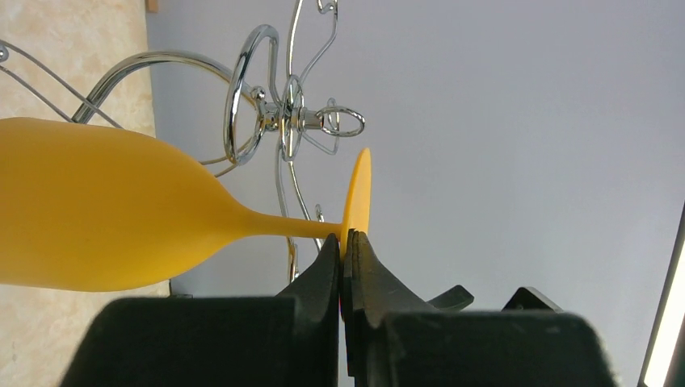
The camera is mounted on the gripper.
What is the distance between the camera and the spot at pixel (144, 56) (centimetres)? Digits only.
22.9
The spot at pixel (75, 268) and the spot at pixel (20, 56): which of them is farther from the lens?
spot at pixel (20, 56)
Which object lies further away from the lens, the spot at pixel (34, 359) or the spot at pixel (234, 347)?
spot at pixel (34, 359)
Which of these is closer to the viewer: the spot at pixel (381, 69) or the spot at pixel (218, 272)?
spot at pixel (381, 69)
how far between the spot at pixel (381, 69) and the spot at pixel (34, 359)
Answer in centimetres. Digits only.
62.9
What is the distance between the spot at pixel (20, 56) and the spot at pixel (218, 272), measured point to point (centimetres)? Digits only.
48.9
